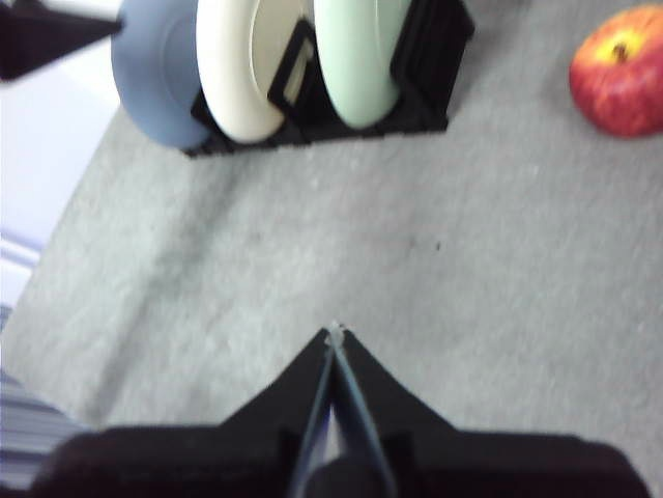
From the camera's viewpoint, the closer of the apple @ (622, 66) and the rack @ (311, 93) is the apple.
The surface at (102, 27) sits 36.0 cm from the camera.
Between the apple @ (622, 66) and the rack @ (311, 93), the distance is 32.8 cm.
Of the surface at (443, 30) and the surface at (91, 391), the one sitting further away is the surface at (91, 391).
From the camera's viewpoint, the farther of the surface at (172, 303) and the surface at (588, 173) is the surface at (172, 303).
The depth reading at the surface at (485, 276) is 33.9 cm.
